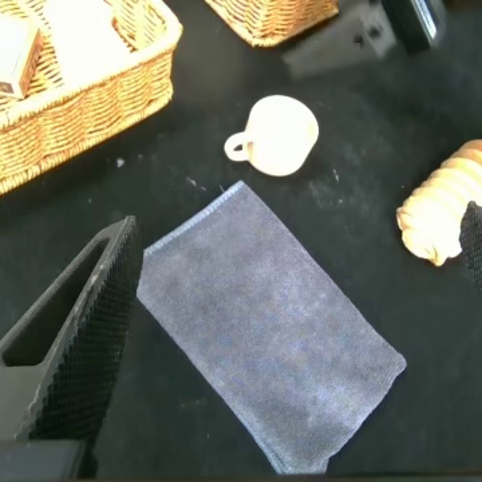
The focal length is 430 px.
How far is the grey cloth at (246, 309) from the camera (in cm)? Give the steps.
Real span ≈ 17.8 cm
Opposite edges: (175, 230), (355, 432)
Span in the image = √((355 − 175)² + (432 − 230)²) = 271 px
Distance from the camera = focal length × real span ÷ span in the image = 430 × 17.8 ÷ 271 = 28.2 cm
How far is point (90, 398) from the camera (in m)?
0.082
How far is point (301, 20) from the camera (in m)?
0.421
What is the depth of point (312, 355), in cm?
28.7
